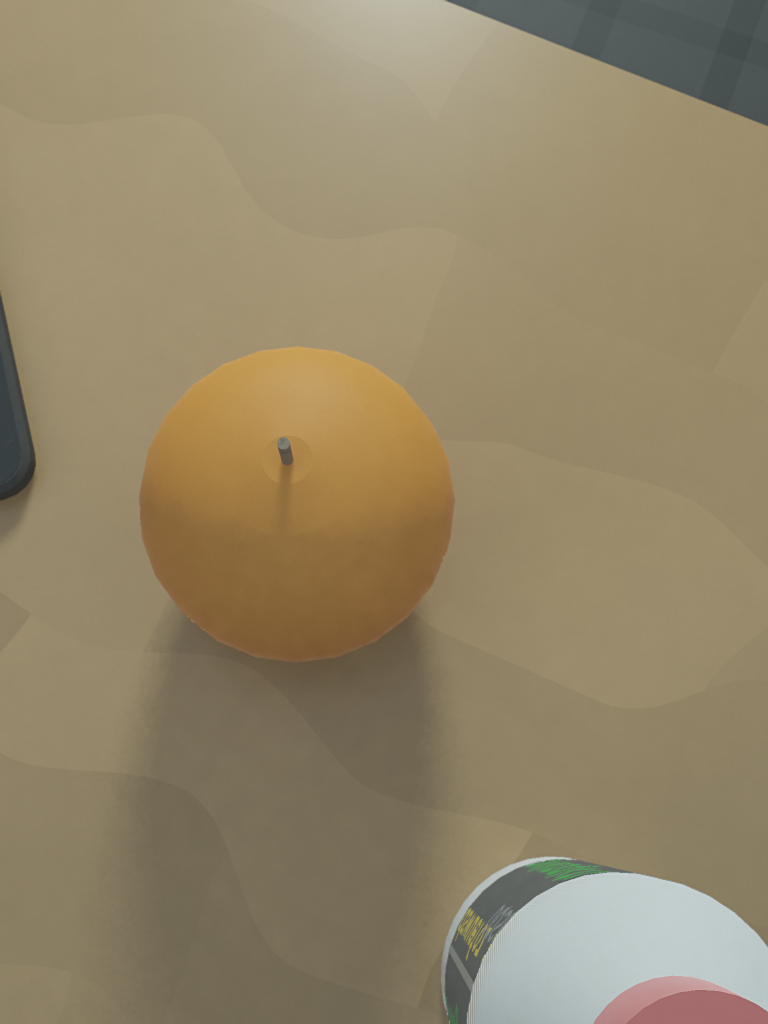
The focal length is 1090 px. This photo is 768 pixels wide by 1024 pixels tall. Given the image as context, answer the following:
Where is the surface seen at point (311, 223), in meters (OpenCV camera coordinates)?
(-0.021, -0.082, 0.311)

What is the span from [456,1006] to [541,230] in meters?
0.20

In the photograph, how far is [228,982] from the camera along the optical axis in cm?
25.7

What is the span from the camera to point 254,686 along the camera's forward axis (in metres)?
0.28

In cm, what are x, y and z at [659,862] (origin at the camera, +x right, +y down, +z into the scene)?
(6.7, 8.5, 26.5)

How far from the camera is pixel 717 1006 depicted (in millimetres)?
143

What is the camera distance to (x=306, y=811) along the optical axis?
0.27m

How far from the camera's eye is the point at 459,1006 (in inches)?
8.01

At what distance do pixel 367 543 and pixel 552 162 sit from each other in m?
0.15

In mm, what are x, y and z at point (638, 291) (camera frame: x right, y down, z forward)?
(71, -62, 306)

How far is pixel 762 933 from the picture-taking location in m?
0.26

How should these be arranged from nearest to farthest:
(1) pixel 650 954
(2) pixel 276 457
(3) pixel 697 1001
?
(3) pixel 697 1001 → (1) pixel 650 954 → (2) pixel 276 457

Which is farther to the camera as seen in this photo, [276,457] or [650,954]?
[276,457]

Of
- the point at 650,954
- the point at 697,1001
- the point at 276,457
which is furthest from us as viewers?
the point at 276,457

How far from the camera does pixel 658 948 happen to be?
0.17 metres

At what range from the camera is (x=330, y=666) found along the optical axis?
0.28 metres

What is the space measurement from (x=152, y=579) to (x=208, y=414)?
0.228ft

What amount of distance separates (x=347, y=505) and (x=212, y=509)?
0.091 ft

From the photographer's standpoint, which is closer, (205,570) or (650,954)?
(650,954)

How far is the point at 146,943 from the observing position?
0.852 ft

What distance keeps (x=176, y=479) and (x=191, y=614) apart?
0.104 ft

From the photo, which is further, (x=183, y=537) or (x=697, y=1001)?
(x=183, y=537)

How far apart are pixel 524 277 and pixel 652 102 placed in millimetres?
70
